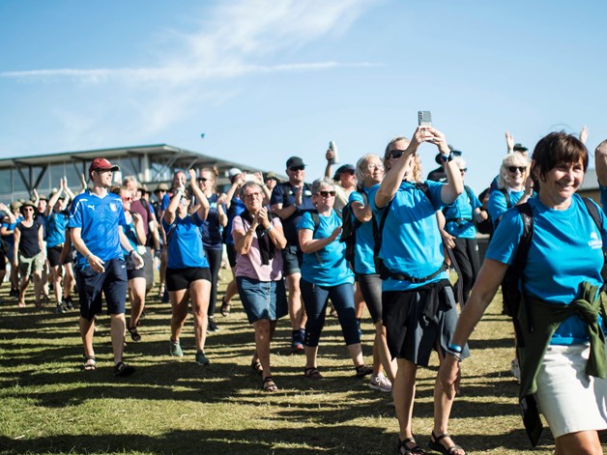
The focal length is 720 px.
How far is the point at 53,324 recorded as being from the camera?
43.2ft

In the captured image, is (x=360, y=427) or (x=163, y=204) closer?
(x=360, y=427)

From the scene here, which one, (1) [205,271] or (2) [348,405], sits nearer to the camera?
(2) [348,405]

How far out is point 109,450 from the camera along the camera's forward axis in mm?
5786

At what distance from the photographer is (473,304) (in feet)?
10.8

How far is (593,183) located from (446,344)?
2399 centimetres

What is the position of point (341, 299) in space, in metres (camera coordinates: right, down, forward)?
(0.40, 0.76, 7.50)

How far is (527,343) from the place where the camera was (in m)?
3.26

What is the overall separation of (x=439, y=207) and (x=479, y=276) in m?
2.10

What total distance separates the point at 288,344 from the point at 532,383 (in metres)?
7.54

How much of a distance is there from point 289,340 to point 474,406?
4528 mm

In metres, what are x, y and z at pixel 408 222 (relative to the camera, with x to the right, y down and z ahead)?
(0.79, -0.04, 5.36)

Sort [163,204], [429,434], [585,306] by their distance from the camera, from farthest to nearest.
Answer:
[163,204] > [429,434] > [585,306]

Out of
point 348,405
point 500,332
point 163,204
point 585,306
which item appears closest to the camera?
point 585,306

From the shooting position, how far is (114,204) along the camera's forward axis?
28.7 ft

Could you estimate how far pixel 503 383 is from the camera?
754cm

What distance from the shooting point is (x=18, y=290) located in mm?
17599

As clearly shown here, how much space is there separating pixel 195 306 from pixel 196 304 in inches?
2.0

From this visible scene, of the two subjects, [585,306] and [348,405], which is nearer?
[585,306]

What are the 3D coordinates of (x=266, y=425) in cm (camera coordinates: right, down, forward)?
(-33, 178, 648)

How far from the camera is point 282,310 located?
8929mm

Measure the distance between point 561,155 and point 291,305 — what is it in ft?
20.5

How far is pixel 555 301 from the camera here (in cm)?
322
